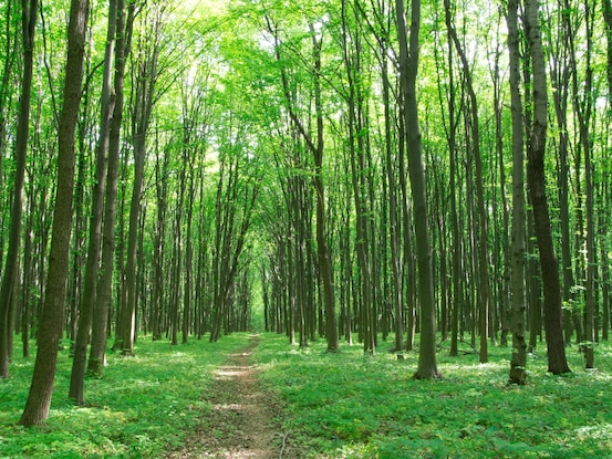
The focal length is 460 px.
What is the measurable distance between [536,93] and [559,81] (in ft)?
22.1

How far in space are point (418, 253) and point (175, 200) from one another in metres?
22.2

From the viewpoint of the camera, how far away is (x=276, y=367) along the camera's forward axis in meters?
14.8

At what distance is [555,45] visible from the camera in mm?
14922

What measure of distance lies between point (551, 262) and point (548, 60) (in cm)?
869

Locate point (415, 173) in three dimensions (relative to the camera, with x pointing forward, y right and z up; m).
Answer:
(10.41, 2.48, 1.28)

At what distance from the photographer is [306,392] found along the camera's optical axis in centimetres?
977

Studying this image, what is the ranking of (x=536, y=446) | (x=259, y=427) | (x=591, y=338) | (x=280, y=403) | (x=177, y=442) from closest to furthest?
(x=536, y=446) → (x=177, y=442) → (x=259, y=427) → (x=280, y=403) → (x=591, y=338)

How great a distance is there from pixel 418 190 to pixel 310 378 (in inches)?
211

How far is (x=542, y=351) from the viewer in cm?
1748

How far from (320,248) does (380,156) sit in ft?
29.6

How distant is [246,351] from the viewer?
24.8m

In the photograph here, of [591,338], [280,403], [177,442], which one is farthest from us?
[591,338]

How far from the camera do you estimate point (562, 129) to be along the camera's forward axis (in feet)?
39.1

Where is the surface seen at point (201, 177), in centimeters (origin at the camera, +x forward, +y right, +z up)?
(2578, -585, 292)

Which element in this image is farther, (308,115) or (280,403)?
(308,115)

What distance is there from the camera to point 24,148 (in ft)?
32.4

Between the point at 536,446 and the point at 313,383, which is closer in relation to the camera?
the point at 536,446

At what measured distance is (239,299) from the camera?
57.0 m

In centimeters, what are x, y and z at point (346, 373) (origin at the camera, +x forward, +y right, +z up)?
(1188, 105, -372)

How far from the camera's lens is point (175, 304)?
2374 centimetres

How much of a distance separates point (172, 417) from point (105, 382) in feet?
11.9

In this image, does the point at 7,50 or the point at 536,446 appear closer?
the point at 536,446
